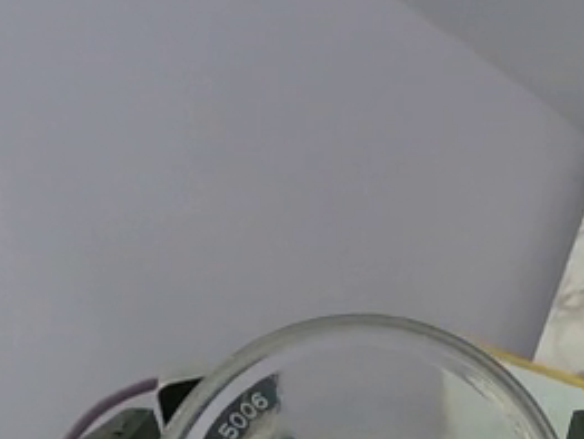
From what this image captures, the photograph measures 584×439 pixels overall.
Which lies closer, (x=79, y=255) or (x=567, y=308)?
(x=79, y=255)

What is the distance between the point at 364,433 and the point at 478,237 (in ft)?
3.02

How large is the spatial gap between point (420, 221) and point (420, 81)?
17.4cm

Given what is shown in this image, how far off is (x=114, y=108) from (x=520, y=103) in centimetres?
50.3

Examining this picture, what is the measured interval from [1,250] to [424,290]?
451mm

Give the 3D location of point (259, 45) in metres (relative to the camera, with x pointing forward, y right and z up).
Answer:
(1.007, -0.032, 0.189)

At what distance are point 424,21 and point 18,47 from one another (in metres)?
0.47

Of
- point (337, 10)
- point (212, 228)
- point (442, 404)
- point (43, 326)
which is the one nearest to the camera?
point (442, 404)

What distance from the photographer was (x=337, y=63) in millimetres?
1036

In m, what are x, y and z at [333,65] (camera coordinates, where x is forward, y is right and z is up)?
(1.035, 0.050, 0.174)

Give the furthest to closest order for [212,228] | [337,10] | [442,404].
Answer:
[337,10] → [212,228] → [442,404]

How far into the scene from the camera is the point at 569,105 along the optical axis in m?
1.12

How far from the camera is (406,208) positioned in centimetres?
102.5

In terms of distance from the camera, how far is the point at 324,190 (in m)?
0.99

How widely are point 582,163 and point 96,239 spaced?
2.049 feet

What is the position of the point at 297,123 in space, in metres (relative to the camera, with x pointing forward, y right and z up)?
(1.002, 0.009, 0.105)

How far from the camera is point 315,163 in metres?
1.00

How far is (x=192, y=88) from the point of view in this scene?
3.177 feet

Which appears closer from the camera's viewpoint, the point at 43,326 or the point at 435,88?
the point at 43,326

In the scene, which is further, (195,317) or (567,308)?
(567,308)

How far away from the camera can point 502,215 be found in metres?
1.07

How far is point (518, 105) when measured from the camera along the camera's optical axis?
1.11 m

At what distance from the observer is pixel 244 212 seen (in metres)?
0.95
